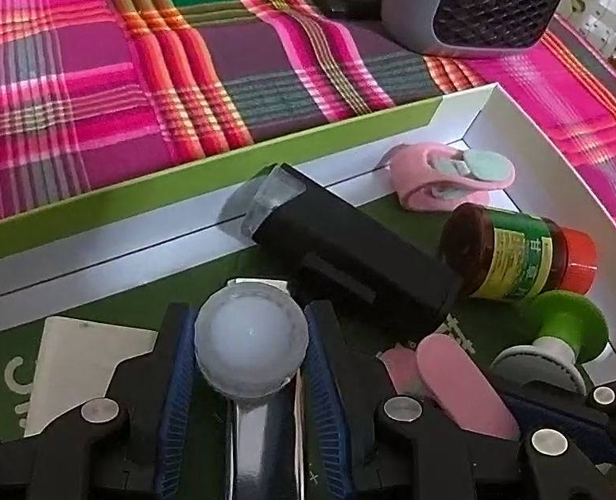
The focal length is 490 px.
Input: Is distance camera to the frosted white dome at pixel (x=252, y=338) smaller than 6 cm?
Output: no
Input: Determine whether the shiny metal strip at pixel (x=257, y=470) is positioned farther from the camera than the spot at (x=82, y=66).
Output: no
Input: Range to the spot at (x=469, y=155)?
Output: Seen from the camera, the spot at (x=469, y=155) lies at a depth of 17.6 cm.
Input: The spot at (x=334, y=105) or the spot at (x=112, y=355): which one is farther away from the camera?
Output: In this photo, of the spot at (x=334, y=105) and the spot at (x=112, y=355), the more distant one is the spot at (x=334, y=105).
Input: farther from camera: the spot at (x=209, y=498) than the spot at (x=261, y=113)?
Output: no
